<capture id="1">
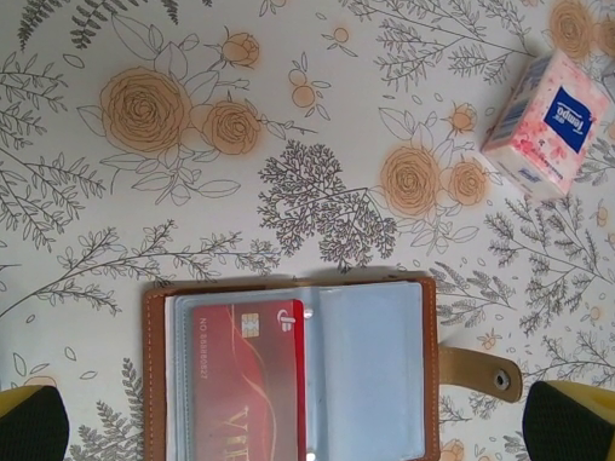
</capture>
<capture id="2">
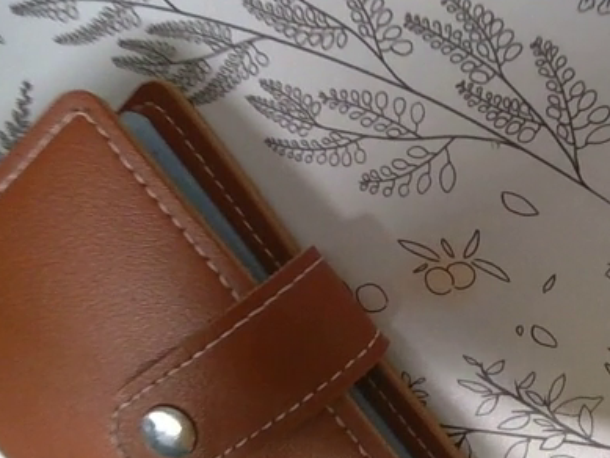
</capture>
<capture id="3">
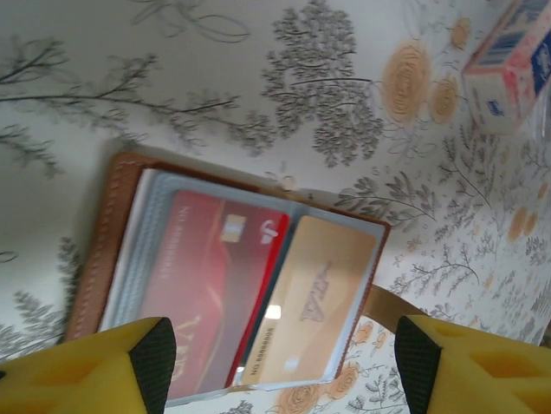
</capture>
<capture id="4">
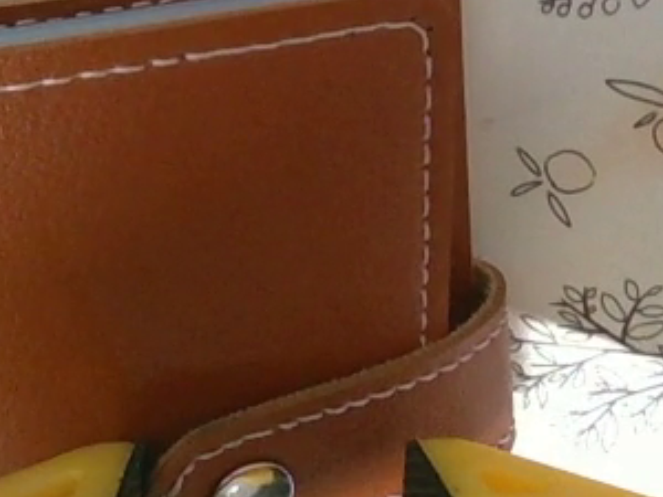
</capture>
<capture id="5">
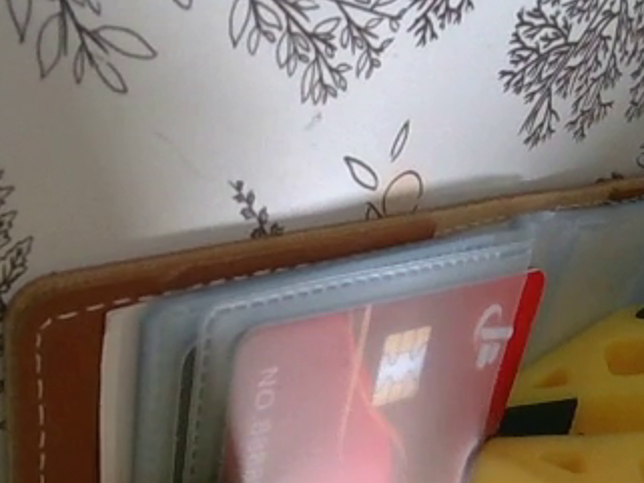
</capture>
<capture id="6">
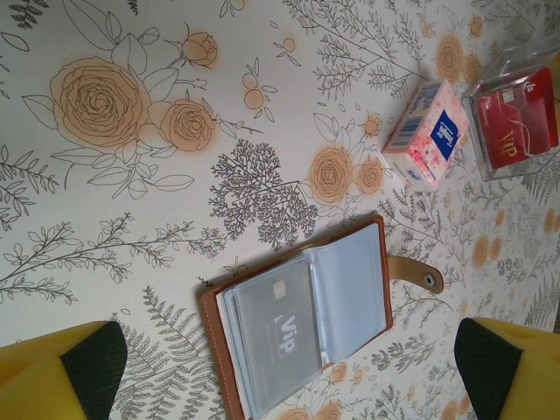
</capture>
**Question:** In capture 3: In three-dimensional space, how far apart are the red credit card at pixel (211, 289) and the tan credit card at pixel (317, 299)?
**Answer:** 0.061 m

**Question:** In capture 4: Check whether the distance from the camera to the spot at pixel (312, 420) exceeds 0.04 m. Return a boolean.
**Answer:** true

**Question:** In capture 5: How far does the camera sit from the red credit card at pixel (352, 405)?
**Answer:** 0.104 m

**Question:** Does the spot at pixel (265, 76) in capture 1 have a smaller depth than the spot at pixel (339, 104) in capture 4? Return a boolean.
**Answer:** false

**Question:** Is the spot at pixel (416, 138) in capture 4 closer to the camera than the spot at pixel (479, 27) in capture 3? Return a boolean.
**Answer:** true

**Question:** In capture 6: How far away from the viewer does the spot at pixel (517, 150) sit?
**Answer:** 0.339 m

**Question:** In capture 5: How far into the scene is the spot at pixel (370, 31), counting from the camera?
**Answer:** 0.089 m

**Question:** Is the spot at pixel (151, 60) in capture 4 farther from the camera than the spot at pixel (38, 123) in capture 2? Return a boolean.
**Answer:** false

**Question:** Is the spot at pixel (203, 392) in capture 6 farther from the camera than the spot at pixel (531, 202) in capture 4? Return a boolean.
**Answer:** true

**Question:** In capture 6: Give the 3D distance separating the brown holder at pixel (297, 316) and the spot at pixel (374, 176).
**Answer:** 0.123 m

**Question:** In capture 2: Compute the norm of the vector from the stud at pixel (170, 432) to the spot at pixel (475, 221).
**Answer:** 0.061 m

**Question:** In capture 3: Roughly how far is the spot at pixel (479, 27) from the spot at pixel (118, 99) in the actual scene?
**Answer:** 0.219 m

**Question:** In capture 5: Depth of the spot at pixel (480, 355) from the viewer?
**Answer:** 0.117 m

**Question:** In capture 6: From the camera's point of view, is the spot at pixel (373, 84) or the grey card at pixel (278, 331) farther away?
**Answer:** the spot at pixel (373, 84)

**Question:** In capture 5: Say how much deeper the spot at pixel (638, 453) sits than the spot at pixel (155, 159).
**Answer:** 0.038 m

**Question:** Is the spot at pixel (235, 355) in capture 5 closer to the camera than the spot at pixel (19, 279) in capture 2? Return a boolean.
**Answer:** true

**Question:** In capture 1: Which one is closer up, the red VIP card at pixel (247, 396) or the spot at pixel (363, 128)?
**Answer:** the red VIP card at pixel (247, 396)

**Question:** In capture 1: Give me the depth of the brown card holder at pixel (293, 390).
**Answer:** 0.225 m

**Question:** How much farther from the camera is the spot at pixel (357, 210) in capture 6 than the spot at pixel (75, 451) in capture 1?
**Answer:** 0.065 m

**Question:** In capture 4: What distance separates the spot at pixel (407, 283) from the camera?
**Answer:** 0.093 m

